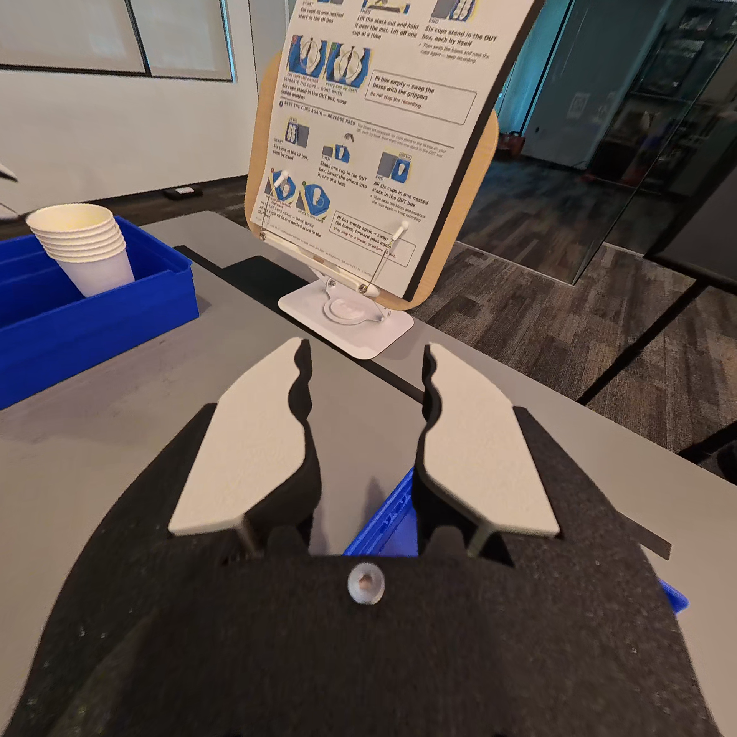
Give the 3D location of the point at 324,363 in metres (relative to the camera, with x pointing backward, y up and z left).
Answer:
(-0.492, 0.008, 0.070)

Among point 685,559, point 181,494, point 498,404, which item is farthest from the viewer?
point 685,559

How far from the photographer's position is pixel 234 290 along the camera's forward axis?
1.956ft

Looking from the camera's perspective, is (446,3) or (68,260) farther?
(68,260)

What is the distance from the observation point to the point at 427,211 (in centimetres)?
35.3

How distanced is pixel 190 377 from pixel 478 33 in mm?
511

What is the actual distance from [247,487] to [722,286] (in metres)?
1.000

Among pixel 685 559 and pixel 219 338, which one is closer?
pixel 685 559

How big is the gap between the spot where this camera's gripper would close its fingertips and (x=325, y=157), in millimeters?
371

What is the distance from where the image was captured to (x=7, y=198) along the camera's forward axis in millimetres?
1966

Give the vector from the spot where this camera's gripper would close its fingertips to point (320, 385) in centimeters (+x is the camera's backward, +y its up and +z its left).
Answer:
(-31.8, -3.5, 7.1)

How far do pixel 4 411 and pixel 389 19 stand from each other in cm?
62.8

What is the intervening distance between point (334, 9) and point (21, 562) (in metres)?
0.653

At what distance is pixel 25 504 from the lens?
1.009 ft

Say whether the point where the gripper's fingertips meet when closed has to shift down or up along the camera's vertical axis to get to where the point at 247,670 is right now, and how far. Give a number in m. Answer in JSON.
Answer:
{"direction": "down", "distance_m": 0.049}

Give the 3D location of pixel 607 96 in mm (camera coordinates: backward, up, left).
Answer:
(-4346, 3822, -3358)

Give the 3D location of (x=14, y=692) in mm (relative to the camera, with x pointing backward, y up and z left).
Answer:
(-225, -236, 258)

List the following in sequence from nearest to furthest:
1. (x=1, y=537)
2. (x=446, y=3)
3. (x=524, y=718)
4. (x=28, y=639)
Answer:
(x=524, y=718) → (x=28, y=639) → (x=1, y=537) → (x=446, y=3)

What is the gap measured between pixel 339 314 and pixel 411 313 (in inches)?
52.77

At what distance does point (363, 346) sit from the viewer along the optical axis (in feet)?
1.723

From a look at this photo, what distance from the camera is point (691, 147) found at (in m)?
3.939

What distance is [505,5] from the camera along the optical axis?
0.939ft

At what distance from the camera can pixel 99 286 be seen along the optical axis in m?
0.451

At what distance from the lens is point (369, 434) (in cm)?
41.2

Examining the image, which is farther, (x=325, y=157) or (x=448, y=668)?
(x=325, y=157)

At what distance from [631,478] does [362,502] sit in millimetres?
367

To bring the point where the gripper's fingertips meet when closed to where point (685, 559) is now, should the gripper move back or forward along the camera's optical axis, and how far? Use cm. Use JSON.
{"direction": "forward", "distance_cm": 20.9}
